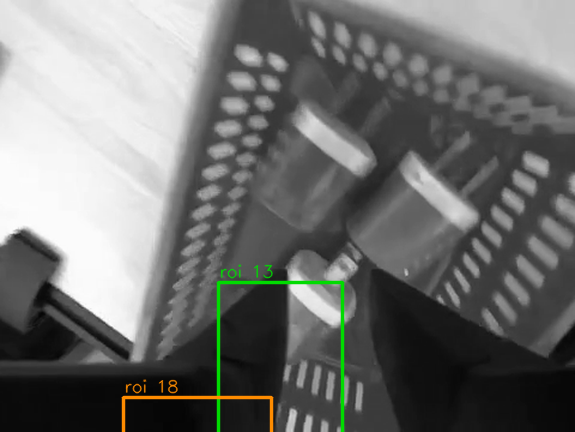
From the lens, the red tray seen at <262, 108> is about 13.5 cm away.
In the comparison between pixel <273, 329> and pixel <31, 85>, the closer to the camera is pixel <273, 329>.
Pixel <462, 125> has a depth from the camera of 13.9 cm.
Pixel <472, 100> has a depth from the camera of 11.1 cm.
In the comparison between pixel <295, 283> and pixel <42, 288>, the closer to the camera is pixel <295, 283>.
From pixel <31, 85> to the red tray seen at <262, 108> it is 10.7 cm.
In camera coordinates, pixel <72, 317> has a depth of 20.7 cm.
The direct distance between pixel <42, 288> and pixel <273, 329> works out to 17.6 cm.
